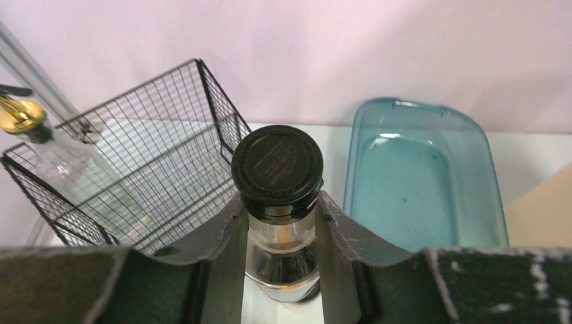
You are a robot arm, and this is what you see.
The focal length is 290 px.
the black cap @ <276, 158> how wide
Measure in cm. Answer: 3.1 cm.
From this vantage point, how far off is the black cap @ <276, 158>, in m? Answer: 0.102 m.
